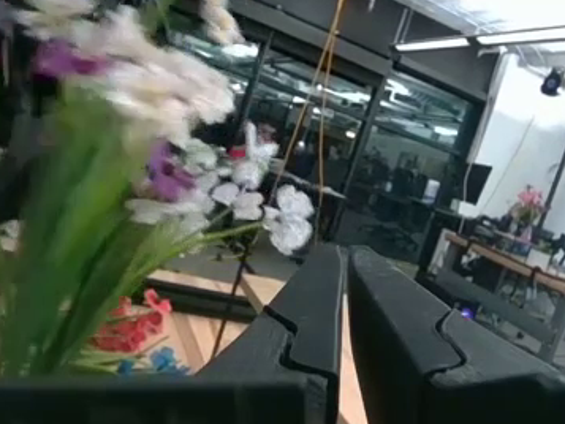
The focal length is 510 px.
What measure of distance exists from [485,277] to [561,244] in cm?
55.2

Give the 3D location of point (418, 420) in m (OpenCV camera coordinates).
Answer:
(0.017, 0.026, 0.066)

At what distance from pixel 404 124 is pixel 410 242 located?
1118 millimetres

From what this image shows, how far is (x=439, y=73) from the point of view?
463.4cm

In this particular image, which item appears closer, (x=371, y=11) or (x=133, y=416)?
(x=133, y=416)

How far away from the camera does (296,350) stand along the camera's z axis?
6.5cm

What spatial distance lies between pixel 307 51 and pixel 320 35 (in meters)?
0.17

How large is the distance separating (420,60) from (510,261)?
2184 millimetres

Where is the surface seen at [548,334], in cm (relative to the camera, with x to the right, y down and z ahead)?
(153.7, 70.8, 294.1)

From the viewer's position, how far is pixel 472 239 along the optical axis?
3.72 m

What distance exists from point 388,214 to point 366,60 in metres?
1.41

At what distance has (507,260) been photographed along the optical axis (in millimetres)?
3224

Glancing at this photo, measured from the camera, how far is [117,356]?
577 millimetres

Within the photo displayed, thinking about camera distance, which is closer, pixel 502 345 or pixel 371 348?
pixel 502 345

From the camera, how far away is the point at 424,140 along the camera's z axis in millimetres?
4735

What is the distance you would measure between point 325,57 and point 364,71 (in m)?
0.39

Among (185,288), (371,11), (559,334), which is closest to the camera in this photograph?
(185,288)

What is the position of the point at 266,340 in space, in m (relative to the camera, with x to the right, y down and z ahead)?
(-0.002, 0.016, 0.067)

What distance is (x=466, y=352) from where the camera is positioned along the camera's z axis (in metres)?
0.06

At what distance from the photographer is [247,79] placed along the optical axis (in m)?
4.29

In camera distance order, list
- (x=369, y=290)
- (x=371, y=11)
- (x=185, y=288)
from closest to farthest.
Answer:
(x=369, y=290) < (x=185, y=288) < (x=371, y=11)

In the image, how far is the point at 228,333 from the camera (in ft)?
2.53
